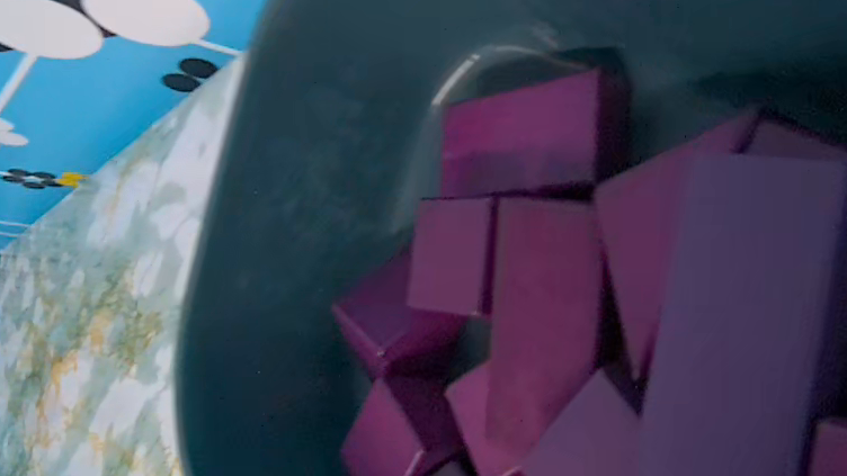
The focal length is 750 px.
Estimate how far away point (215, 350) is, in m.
0.231
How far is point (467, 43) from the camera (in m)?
0.228
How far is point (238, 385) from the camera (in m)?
0.233
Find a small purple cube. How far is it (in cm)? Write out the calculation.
Position in the image: (452, 242)
Opposite edges: (447, 312), (454, 199)
Apparent size = sqrt((454 - 447)^2 + (312 - 199)^2) = 113 px
Actual size: about 2.8 cm
Depth = focal length * actual size / apparent size = 750 * 2.8 / 113 = 18.6 cm
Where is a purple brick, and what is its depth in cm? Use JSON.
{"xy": [774, 218], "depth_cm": 12.4}
